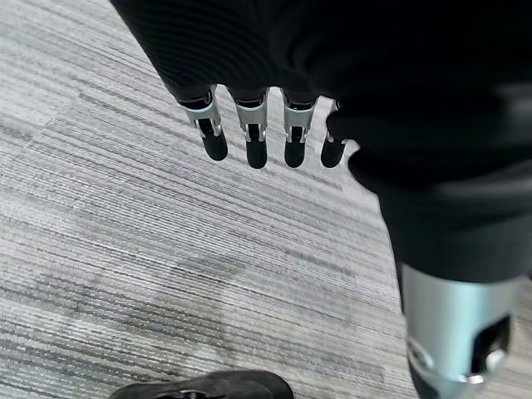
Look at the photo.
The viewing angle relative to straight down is 36°.
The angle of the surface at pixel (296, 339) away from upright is 90°.
